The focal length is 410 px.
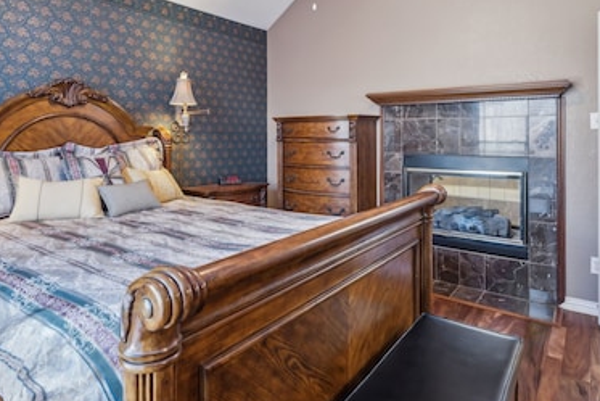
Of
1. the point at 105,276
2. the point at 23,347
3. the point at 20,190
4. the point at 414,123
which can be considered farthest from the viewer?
the point at 414,123

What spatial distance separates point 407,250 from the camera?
204 centimetres

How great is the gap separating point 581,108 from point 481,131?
701 mm

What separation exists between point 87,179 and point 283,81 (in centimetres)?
267

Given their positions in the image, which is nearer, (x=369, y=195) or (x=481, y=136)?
(x=481, y=136)

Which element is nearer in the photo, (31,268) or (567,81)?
(31,268)

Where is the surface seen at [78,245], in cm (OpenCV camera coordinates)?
(-100, 19, 188)

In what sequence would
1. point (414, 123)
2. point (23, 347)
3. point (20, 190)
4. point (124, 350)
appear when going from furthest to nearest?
point (414, 123), point (20, 190), point (23, 347), point (124, 350)

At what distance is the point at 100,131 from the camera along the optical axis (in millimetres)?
3246

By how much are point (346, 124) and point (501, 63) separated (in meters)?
1.38

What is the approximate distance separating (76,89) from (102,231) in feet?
4.90

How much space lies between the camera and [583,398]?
2.23m

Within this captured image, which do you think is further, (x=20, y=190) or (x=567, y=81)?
(x=567, y=81)

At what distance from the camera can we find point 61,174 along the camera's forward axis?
2733mm

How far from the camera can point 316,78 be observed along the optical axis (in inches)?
175

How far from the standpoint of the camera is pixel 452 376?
1.57 meters

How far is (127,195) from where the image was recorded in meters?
2.68

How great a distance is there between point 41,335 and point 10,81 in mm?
2393

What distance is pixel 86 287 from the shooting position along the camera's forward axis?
135 centimetres

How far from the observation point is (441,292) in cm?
368

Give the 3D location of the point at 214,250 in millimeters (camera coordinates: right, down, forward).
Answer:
(-366, 198, 1800)

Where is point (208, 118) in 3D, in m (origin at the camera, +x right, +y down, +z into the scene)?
(-0.97, -0.89, 4.26)

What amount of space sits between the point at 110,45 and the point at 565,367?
3920 millimetres
